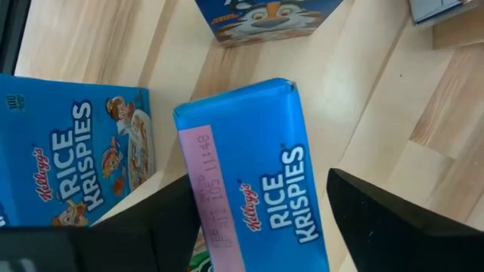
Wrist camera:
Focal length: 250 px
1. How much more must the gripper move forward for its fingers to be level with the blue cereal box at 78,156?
That'd be 0.4 inches.
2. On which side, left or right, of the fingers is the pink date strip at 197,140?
Going by the photo, left.
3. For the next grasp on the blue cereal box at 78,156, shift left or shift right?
Left.
